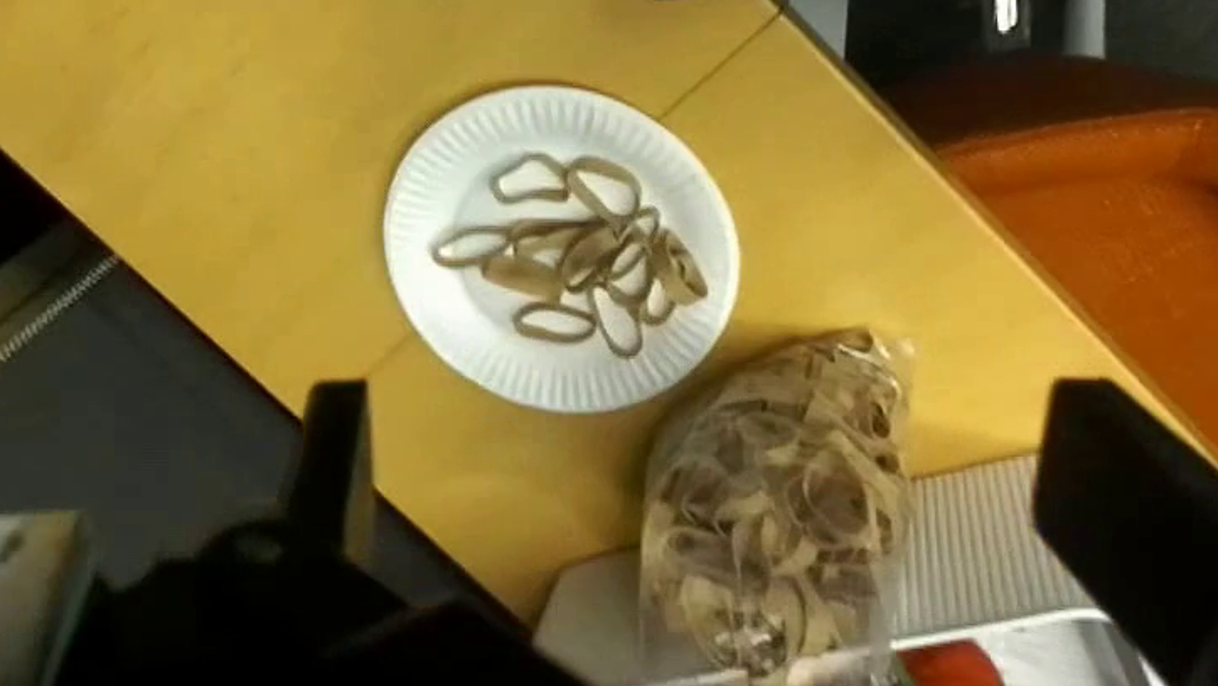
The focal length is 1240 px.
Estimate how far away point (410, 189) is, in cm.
79.7
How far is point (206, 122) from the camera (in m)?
0.825
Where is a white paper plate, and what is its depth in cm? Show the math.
Location: (442, 319)
Edge pixels: (398, 168), (724, 331)
Span in pixels = sqrt((724 - 398)**2 + (331 - 168)**2) = 364 px
Physical span ~ 23.1 cm
Depth = focal length * physical span / span in pixels = 1240 * 23.1 / 364 = 78.7 cm
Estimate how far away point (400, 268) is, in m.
0.828
